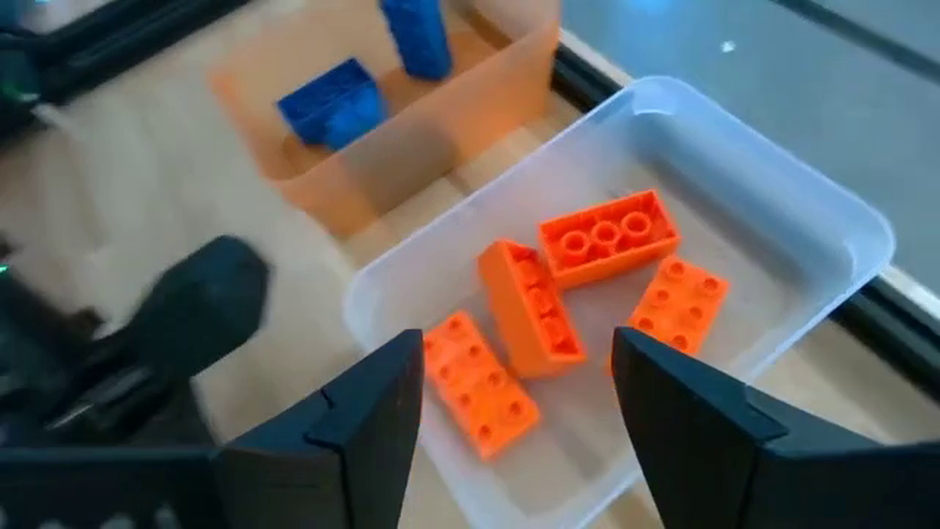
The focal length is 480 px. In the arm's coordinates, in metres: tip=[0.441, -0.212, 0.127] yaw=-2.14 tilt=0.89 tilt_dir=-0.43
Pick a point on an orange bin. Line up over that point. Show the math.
Orange bin: pixel (485, 74)
Going straight down, the gripper lands at: (550, 443)
Gap right in the picture ≈ -0.018 m
Gap up in the picture ≈ 0.175 m
Picture right, in the arm's axes = (cos(yaw), sin(yaw)) = (cos(-2.14), sin(-2.14)) = (-0.539, -0.842)
Picture up, in the arm's axes = (-sin(yaw), cos(yaw)) = (0.842, -0.539)
Move = gap right · picture right + gap up · picture up = -0.018 · (-0.539, -0.842) + 0.175 · (0.842, -0.539) = (0.157, -0.079) m
Goal = tip + move = (0.441, -0.212) + (0.157, -0.079) = (0.598, -0.291) m
Length of the move = √(0.157² + (-0.079)²) = 0.176 m
Lined up before moving (within 0.02 m)? 0.176 ≥ 0.02, so no
